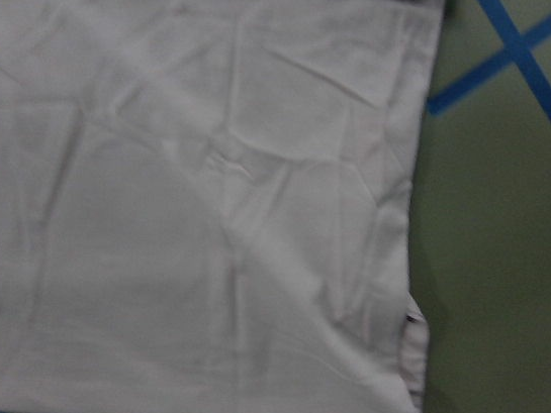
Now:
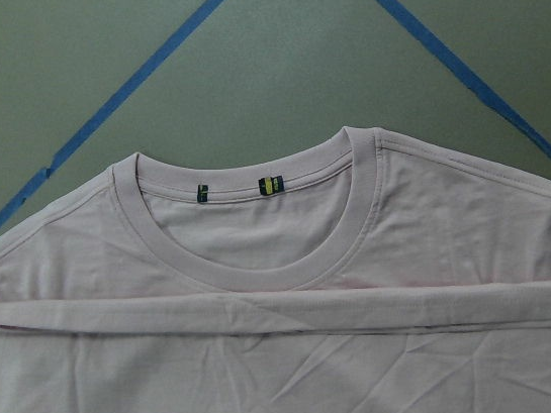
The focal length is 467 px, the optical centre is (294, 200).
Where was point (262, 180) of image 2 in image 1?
out of view
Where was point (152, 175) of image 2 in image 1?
out of view
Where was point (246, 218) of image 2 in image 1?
out of view
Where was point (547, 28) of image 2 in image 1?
out of view
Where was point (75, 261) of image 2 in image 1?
out of view
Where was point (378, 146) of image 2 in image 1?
out of view
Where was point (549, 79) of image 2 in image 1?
out of view
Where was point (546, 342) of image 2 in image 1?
[318, 13]
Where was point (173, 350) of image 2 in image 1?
out of view
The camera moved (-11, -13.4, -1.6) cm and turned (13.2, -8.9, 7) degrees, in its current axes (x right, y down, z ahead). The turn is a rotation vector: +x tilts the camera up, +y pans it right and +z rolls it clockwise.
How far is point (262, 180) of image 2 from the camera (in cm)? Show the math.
In image 1: out of view, so can't triangulate
Estimated depth ≈ 32.8 cm
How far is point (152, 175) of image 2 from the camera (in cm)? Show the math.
In image 1: out of view, so can't triangulate
Estimated depth ≈ 34.2 cm
